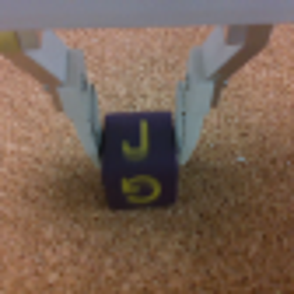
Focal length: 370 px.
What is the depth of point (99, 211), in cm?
18.4
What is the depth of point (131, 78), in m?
0.25
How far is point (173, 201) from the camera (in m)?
0.18
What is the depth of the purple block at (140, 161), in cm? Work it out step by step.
True size: about 4.4 cm
Opposite edges: (140, 113), (140, 204)
Size in the image = 204 - 113 = 91 px
Distance = focal length * true size / size in the image = 370 * 4.4 / 91 = 17.9 cm
